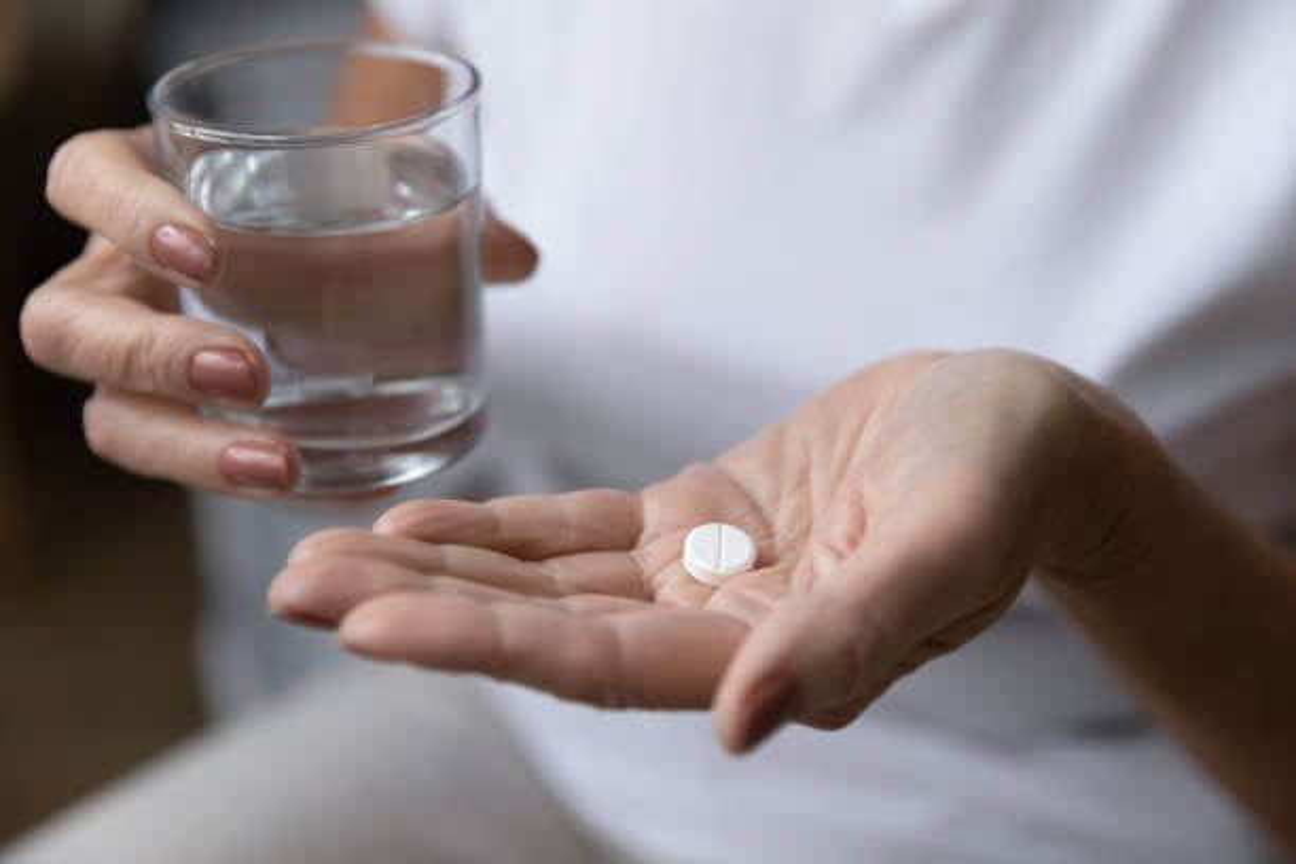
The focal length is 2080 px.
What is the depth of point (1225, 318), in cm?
51.6
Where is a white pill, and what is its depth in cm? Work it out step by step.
Pixel: (718, 553)
Endpoints: (685, 555), (754, 549)
Size in the image = sqrt((754 - 685)^2 + (555 - 549)^2) = 69 px
Real size ≈ 1.3 cm
Distance = focal length * real size / size in the image = 2080 * 1.3 / 69 = 39.2 cm
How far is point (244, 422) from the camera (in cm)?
44.7
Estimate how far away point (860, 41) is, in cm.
54.0
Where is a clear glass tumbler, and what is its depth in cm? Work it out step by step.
Pixel: (339, 244)
Endpoints: (289, 45), (403, 481)
Size in the image = sqrt((403 - 289)^2 + (481 - 45)^2) = 451 px
Real size ≈ 9.5 cm
Distance = focal length * real size / size in the image = 2080 * 9.5 / 451 = 43.8 cm
